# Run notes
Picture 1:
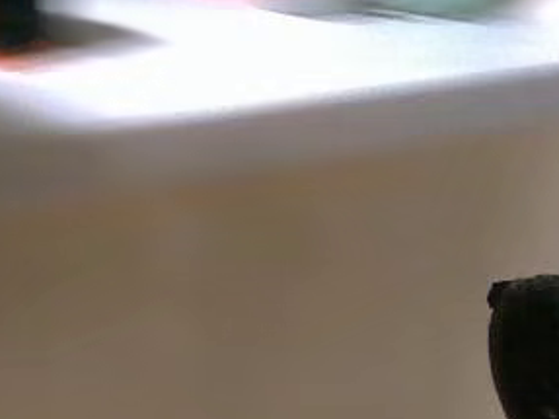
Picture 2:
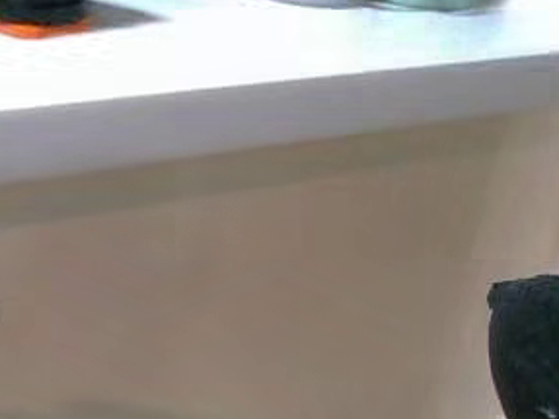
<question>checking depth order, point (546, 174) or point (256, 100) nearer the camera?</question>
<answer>point (256, 100)</answer>
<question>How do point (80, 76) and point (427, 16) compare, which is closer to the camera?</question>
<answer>point (80, 76)</answer>
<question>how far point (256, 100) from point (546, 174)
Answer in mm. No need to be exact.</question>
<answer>298</answer>
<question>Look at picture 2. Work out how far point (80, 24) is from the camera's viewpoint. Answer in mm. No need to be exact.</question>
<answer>464</answer>
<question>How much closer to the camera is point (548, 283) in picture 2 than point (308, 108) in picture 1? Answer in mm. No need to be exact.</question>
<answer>332</answer>
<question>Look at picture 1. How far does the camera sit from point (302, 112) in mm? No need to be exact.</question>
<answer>428</answer>
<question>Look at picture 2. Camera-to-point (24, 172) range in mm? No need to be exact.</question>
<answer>356</answer>
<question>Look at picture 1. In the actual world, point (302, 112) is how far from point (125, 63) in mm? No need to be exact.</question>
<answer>109</answer>
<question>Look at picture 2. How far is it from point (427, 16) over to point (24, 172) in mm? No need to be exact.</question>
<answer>361</answer>
